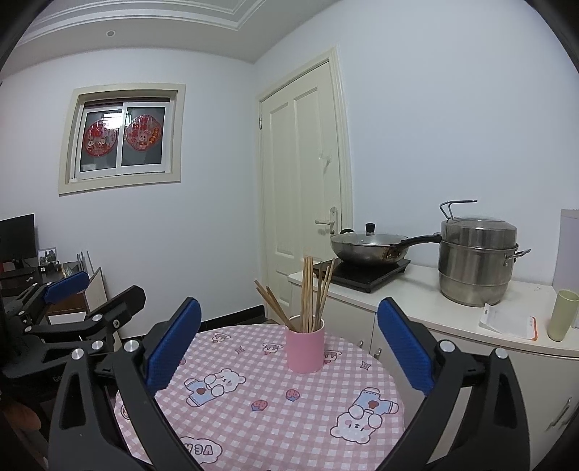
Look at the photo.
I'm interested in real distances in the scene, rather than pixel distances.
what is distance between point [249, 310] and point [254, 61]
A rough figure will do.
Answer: 2474 millimeters
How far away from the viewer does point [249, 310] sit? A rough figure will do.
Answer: 1987 millimeters
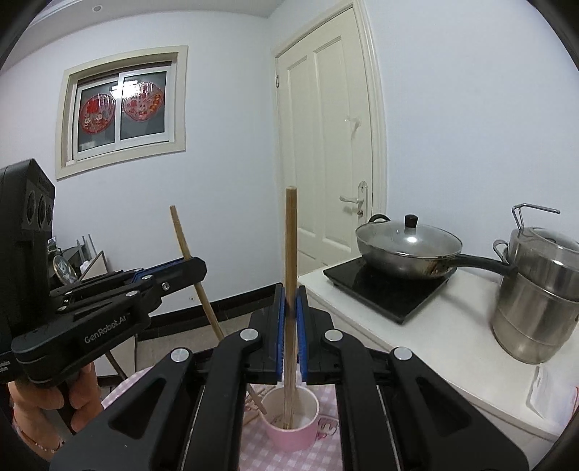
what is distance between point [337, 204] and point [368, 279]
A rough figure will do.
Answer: 677 millimeters
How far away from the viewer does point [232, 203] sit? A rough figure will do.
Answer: 1587 millimeters
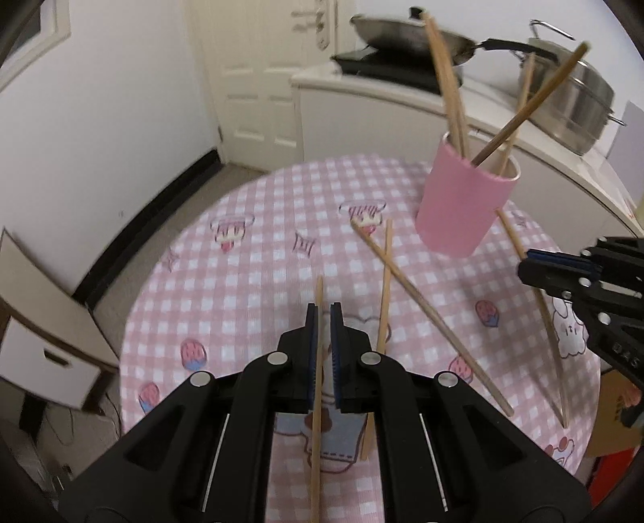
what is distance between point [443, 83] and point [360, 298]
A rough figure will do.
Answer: 218 millimeters
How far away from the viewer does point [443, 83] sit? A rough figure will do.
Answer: 176 millimeters
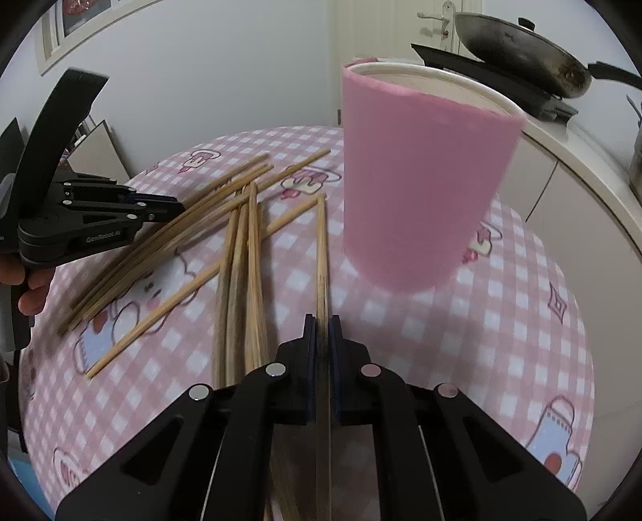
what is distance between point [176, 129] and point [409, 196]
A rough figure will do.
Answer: 1537 millimeters
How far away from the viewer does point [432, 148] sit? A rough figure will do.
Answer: 67 millimeters
